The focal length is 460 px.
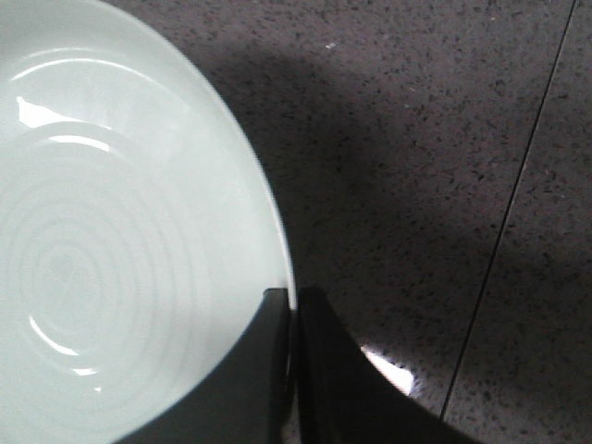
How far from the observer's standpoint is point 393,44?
0.710 feet

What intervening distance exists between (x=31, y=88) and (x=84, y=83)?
0.071ft

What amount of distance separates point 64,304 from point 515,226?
0.176 meters

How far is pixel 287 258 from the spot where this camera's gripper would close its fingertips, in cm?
1.7

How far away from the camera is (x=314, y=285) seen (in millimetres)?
216

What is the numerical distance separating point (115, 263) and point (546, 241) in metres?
0.168

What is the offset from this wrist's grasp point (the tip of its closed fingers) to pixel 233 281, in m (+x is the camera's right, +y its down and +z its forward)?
(-0.018, -0.008, 0.013)

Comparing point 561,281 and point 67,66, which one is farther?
point 561,281

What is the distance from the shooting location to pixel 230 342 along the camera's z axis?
134 mm

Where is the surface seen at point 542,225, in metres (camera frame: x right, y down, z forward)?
(0.103, 0.008, 0.192)

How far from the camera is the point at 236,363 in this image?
0.080m

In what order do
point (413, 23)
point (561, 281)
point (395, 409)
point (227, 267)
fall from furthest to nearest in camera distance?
point (413, 23), point (561, 281), point (227, 267), point (395, 409)

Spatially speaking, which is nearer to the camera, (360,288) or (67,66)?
(67,66)

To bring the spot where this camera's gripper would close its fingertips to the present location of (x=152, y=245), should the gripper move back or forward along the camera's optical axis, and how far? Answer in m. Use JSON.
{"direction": "forward", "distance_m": 0.021}

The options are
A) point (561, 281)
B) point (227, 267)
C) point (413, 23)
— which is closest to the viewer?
point (227, 267)

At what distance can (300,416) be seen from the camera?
105 millimetres

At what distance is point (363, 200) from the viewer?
0.213 m

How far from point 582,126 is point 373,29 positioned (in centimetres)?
10.2

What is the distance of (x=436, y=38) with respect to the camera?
0.213 metres

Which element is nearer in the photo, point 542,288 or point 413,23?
point 542,288

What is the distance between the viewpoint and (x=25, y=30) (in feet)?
0.470

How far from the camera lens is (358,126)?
21.7cm

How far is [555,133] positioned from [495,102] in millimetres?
28

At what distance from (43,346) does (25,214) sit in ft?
0.145

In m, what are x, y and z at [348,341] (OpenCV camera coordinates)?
(0.010, 0.026, 0.089)

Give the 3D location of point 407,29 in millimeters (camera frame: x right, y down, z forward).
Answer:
(53, -84, 217)

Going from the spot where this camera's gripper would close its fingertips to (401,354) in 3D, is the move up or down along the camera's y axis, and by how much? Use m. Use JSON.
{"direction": "down", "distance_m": 0.035}
